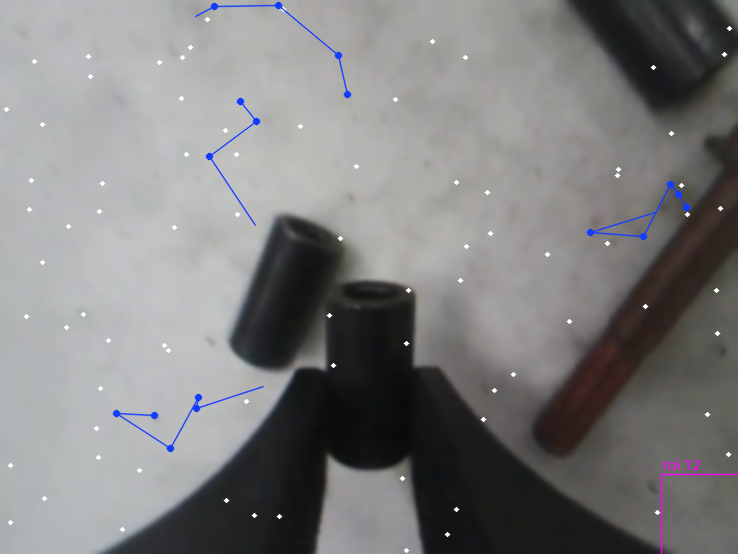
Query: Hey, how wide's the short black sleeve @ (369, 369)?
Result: about 1.7 cm
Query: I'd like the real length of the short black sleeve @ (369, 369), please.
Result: about 3.7 cm
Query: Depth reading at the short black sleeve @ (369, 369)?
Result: about 10.7 cm
